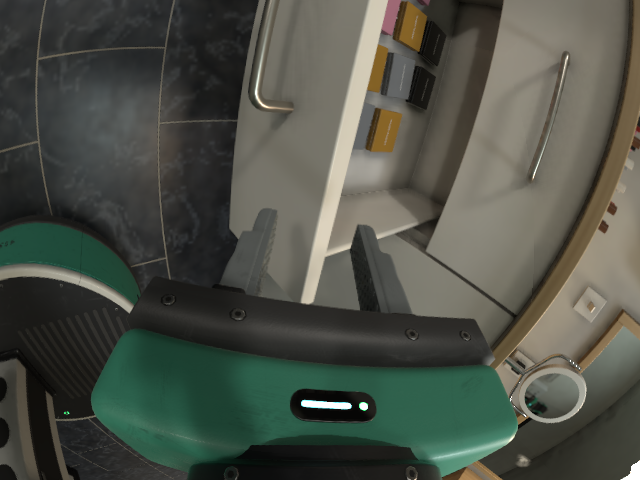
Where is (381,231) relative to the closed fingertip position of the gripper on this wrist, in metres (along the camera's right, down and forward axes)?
(0.085, -0.006, 0.192)

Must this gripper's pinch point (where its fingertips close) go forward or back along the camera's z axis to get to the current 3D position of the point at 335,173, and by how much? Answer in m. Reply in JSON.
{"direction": "forward", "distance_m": 0.023}

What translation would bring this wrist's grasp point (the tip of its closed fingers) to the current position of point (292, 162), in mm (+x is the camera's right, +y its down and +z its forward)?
(-19, -57, 48)

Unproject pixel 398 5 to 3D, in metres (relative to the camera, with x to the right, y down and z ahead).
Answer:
(0.109, -0.327, 0.270)

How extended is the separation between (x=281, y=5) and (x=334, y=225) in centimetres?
25.8

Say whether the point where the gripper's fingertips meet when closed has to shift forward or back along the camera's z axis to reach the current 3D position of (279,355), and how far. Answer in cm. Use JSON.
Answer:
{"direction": "back", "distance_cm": 10.2}

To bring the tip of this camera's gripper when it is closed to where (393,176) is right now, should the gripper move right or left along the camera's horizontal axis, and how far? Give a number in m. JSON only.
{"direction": "right", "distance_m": 0.145}

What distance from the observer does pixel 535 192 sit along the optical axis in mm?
256

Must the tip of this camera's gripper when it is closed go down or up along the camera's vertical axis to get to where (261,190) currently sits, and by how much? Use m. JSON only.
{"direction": "up", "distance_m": 0.043}

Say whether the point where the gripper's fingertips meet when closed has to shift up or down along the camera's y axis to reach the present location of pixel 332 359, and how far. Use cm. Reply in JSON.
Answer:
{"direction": "down", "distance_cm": 3.5}

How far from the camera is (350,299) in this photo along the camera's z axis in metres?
0.552

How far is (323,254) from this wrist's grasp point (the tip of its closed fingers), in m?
0.067

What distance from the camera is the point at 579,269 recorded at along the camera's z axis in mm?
490

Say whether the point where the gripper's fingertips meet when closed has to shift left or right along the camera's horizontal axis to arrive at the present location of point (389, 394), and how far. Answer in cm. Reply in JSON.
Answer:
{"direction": "right", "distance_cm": 1.9}

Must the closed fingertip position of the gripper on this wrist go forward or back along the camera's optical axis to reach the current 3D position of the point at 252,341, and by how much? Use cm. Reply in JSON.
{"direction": "back", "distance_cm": 10.2}

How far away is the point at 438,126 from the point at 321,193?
1.381 ft

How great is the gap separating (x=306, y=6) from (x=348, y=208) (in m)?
0.281

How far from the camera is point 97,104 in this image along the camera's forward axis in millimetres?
420

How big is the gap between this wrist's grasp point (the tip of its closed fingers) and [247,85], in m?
0.187

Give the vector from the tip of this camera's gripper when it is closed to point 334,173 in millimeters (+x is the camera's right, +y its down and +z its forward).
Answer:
(13, -41, 22)
